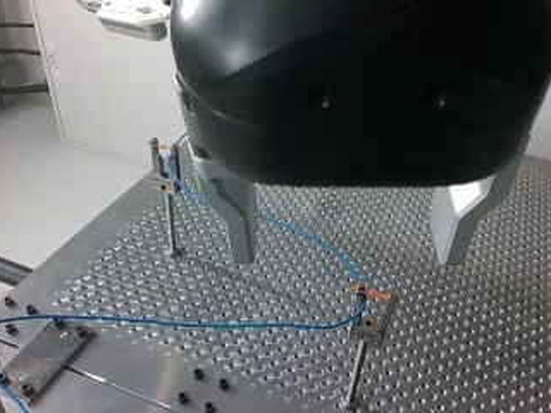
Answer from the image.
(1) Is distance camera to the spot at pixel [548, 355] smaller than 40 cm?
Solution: No.
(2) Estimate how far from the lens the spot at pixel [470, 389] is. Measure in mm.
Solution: 553 mm.
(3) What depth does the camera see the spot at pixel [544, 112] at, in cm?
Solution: 134.7 cm.
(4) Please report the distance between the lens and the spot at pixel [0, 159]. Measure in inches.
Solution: 82.1 in.
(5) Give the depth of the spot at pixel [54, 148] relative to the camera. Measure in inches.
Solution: 85.2 in.
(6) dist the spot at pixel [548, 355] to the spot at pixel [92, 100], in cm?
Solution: 181.1 cm.
